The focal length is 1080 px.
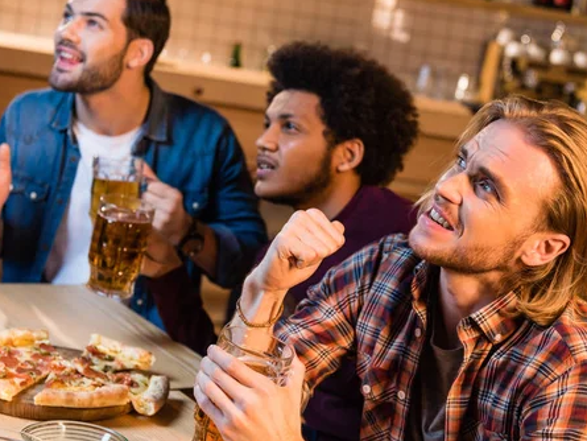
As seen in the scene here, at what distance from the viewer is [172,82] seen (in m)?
4.44

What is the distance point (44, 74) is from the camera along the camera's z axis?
427 cm

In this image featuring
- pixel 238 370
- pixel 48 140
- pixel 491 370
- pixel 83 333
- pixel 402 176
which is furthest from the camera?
pixel 402 176

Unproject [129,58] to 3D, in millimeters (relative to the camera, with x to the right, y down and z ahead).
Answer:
(-451, -446, 3001)

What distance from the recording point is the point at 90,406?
1.61 metres

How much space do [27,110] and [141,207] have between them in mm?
1000

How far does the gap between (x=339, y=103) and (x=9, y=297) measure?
977 millimetres

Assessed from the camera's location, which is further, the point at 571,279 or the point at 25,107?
the point at 25,107

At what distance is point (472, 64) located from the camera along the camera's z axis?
5723mm

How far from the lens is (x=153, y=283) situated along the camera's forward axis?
8.23ft

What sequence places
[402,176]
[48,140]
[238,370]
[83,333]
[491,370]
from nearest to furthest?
[238,370], [491,370], [83,333], [48,140], [402,176]

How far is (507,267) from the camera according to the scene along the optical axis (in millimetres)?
1852

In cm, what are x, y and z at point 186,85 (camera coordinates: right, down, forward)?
(-44, -55, 445)

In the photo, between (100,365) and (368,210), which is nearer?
(100,365)

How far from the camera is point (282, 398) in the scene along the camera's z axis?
149 centimetres

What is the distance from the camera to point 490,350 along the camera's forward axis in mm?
1787

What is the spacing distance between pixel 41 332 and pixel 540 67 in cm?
396

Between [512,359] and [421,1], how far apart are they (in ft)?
13.6

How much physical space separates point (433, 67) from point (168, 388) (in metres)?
4.14

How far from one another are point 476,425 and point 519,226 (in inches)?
13.2

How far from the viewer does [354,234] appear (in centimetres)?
247

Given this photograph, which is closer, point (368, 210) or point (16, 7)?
point (368, 210)

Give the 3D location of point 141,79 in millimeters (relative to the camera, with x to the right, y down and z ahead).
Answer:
(-423, -392, 3036)
